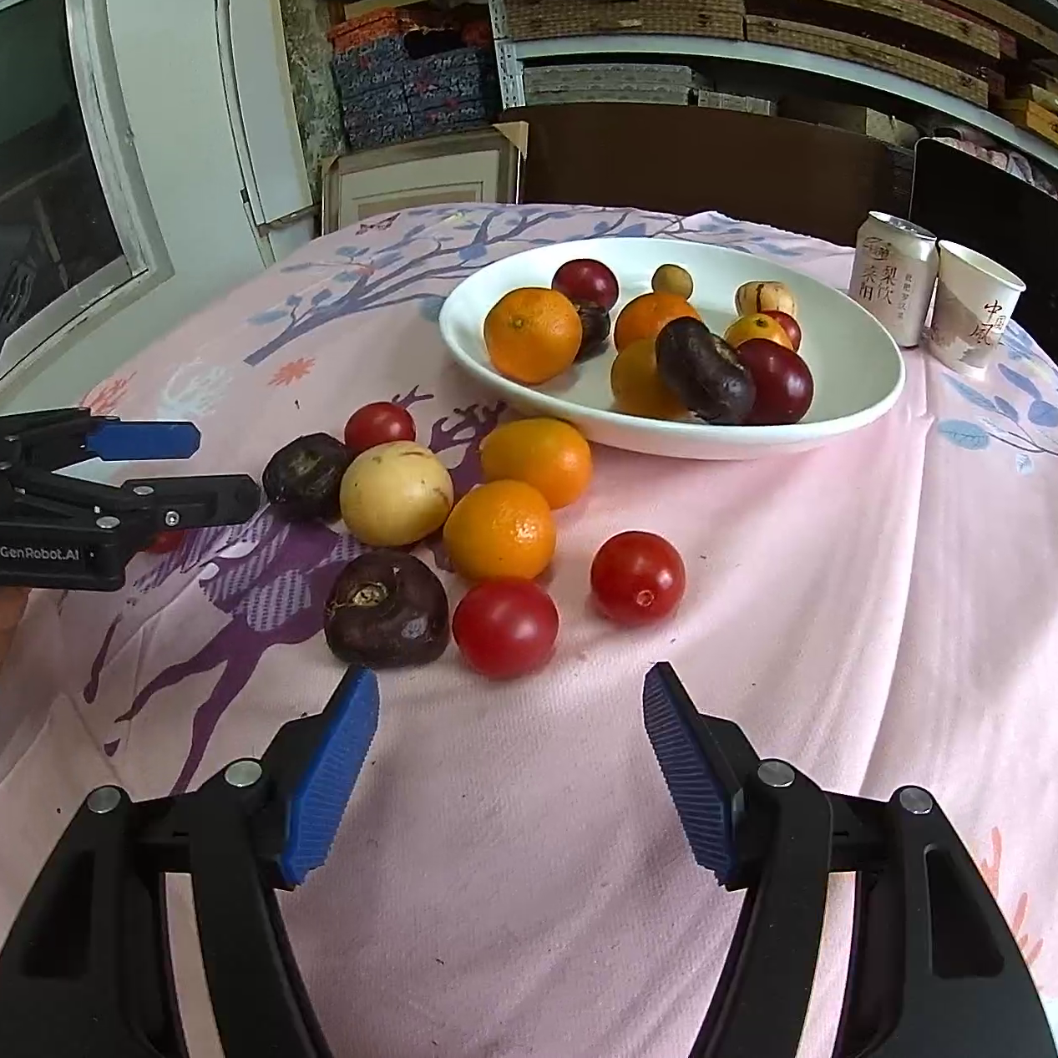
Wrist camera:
For the red tomato at <636, 577>, the width is 3 centimeters.
The nearer to the camera, of the red tomato at <636, 577> and the white plate, is the red tomato.
The camera's distance to the drink can comes out to 23 centimeters.
